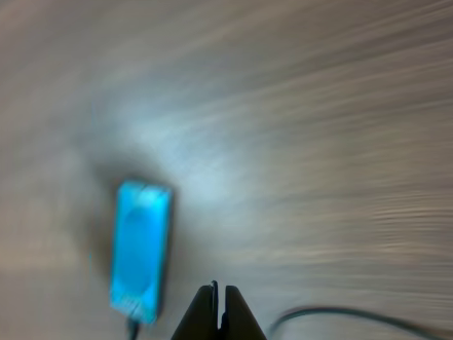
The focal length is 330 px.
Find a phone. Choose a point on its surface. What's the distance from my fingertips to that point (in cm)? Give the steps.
Where the fingertips would meet: at (219, 301), depth ≈ 9.5 cm
Phone: at (142, 226), depth ≈ 34.7 cm
Ahead = object depth - fingertip depth = 34.7 - 9.5 = 25.2 cm
Right of the fingertips ≈ -8.0 cm
Down from the fingertips ≈ 1.5 cm
Total distance = √(ahead² + right² + down²) = √(25.2² + (-8.0)² + 1.5²) = 26.5 cm
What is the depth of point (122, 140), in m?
0.368
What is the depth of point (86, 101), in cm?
39.3
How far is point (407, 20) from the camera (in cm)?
23.2
